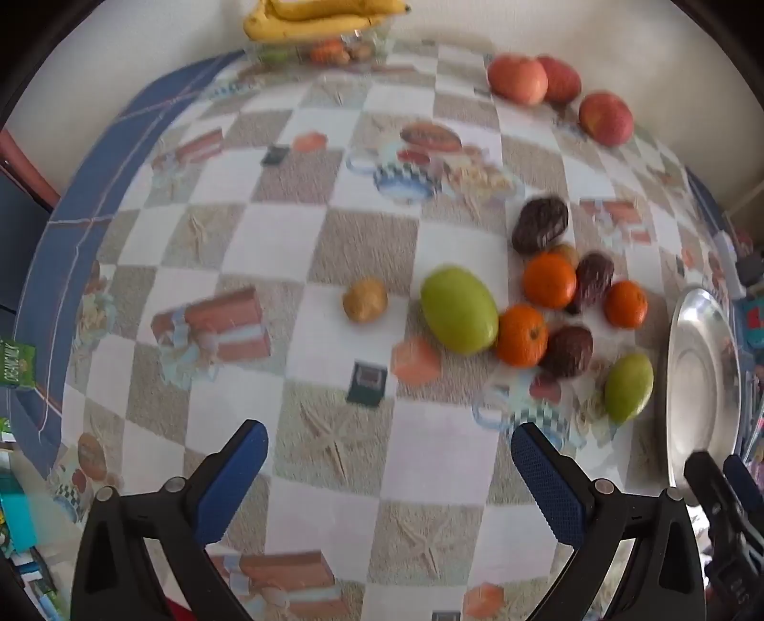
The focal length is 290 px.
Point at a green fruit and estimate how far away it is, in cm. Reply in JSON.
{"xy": [460, 311], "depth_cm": 14.7}
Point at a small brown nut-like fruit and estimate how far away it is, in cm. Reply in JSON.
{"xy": [364, 300], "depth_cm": 15.9}
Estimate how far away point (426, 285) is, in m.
0.158
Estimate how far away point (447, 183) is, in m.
0.202
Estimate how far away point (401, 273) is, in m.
0.184
